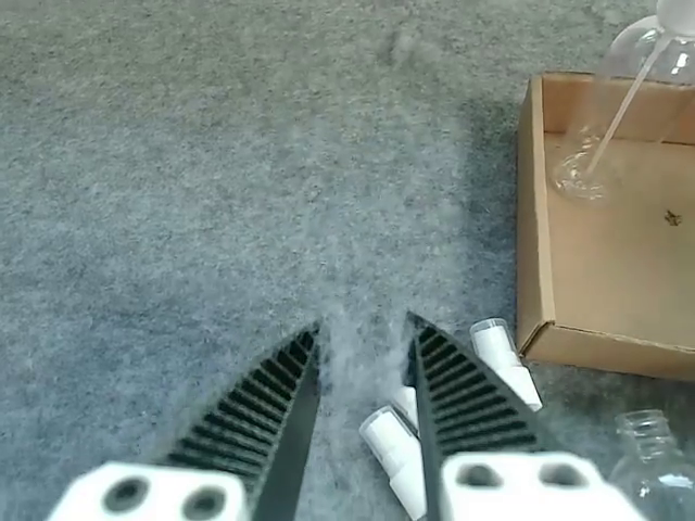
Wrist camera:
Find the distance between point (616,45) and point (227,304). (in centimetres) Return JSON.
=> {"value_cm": 21.4}
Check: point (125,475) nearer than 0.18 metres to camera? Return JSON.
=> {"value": true}
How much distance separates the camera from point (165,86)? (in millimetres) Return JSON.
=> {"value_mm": 330}
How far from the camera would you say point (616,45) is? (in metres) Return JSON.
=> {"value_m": 0.214}
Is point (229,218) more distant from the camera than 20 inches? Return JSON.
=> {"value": false}
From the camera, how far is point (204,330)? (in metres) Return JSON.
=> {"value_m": 0.240}
